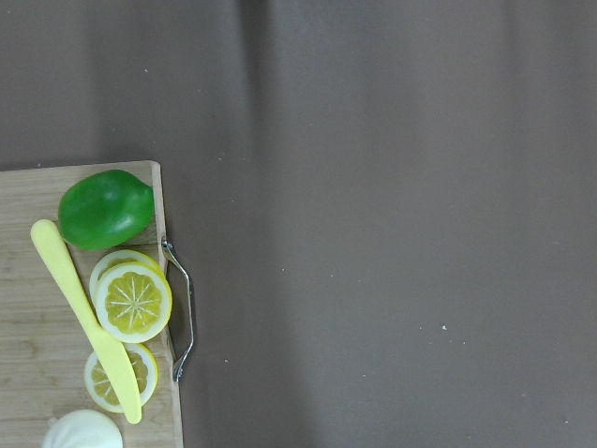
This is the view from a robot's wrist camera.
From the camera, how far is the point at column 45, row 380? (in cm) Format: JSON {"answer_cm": 34.7}
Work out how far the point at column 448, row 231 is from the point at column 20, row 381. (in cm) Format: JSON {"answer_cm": 36.3}
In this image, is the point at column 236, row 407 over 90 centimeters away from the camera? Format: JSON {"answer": false}
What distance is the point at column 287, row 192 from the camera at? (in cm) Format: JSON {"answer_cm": 34.4}
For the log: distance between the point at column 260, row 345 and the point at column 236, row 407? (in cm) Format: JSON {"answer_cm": 5.5}
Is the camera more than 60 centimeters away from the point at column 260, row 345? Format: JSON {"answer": false}
